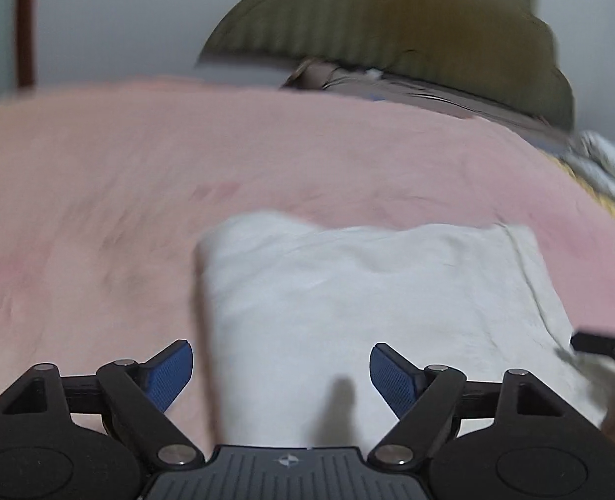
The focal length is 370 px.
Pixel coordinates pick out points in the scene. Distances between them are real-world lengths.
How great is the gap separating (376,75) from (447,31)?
446 mm

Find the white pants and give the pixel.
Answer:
(370, 305)

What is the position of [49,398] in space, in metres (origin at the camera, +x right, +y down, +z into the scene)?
(-0.061, 0.036, 0.067)

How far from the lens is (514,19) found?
1.377m

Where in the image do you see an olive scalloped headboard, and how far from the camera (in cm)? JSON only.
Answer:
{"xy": [415, 12], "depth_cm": 133.2}

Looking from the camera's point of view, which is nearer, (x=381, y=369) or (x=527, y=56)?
(x=381, y=369)

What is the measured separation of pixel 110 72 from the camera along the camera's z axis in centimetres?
127.3

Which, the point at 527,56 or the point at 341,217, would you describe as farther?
the point at 527,56

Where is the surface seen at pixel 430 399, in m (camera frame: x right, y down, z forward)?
(0.030, 0.036, 0.082)

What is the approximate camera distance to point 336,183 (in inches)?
16.50

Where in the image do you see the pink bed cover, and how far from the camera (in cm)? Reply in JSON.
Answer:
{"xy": [68, 205], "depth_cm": 28.6}

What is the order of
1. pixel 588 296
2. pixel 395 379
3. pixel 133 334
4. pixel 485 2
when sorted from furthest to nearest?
pixel 485 2, pixel 588 296, pixel 133 334, pixel 395 379

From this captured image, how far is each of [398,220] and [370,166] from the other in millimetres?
124

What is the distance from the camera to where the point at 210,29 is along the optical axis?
127.3 cm

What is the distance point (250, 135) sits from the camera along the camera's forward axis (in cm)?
48.7

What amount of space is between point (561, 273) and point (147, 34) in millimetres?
1567

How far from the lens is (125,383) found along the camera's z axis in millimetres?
83

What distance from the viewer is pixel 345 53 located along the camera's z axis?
55.80 inches

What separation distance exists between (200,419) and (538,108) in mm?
2269

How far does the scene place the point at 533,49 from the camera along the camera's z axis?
58.58 inches
